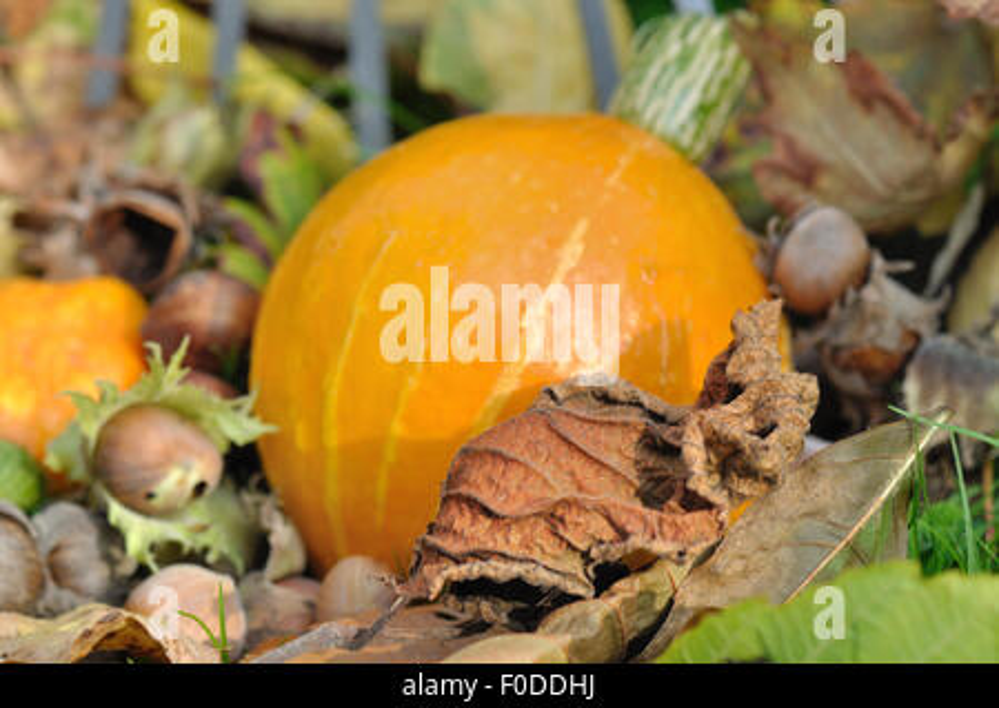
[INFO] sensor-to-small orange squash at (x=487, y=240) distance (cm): 25.6
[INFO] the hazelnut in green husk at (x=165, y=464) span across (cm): 2.9
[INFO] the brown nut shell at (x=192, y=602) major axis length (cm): 1.7
